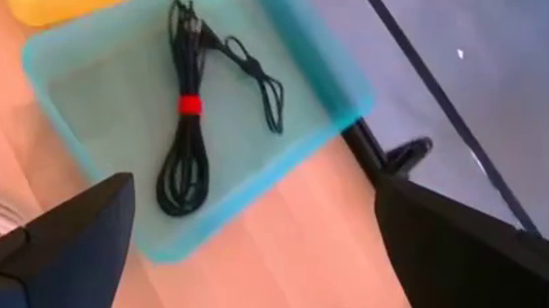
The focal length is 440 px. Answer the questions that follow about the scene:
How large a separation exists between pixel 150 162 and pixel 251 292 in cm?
13.6

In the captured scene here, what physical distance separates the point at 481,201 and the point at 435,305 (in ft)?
6.040

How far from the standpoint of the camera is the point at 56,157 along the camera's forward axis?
32.5 centimetres

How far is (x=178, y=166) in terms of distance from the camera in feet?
1.195

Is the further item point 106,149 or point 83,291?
point 106,149

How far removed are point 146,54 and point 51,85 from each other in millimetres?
88

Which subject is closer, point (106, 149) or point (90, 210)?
point (90, 210)

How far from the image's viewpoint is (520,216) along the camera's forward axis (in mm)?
1839

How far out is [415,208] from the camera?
0.093 metres

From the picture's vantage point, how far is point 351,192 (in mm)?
445

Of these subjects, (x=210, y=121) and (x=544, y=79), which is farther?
(x=544, y=79)

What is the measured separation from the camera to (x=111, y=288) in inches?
3.48

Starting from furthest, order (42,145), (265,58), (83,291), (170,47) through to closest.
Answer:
(265,58) → (170,47) → (42,145) → (83,291)

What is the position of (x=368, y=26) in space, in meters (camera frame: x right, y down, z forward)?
(0.374, -0.516, 1.768)

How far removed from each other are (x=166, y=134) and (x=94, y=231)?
30.2cm

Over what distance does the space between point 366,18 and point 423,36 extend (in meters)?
0.294

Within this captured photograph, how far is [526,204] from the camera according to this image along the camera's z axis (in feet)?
6.171

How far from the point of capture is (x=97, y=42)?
351mm

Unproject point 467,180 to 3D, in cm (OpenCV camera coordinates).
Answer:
(72.8, 9.4, 176.7)

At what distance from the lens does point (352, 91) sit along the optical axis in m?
0.434

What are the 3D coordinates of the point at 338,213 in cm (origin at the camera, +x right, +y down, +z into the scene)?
(5.9, 5.6, 43.1)

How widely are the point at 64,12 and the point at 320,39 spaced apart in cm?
24.6

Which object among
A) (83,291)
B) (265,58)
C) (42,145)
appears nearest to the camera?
(83,291)
